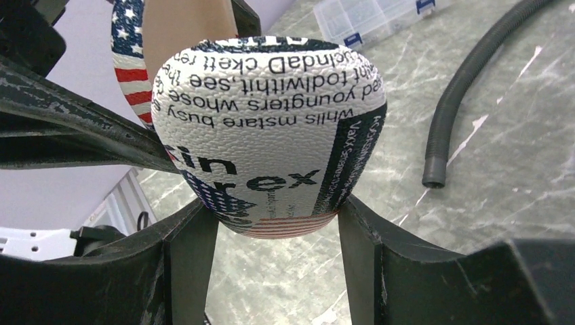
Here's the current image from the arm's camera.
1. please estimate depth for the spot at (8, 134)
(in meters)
0.095 meters
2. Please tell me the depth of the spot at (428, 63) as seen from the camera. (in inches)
16.8 inches
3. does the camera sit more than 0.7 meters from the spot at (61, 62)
nope
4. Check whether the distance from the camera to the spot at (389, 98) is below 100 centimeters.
yep
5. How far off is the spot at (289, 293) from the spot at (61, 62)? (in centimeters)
53.0 centimeters
